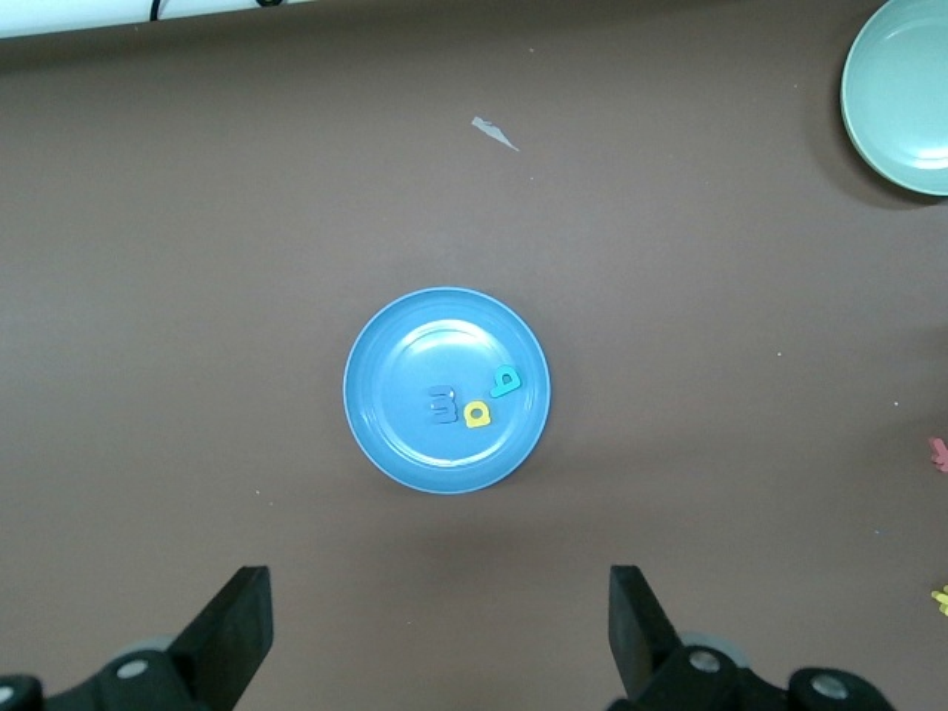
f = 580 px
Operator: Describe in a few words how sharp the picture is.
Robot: Fairly sharp, slightly soft
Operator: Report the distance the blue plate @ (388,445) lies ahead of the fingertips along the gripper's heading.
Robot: 39.2 centimetres
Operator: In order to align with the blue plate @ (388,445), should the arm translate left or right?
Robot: left
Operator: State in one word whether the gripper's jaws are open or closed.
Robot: Open
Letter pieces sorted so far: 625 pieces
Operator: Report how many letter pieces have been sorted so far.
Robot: So far, 625 pieces have been sorted.
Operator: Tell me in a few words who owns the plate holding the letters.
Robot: Can't tell from the photo
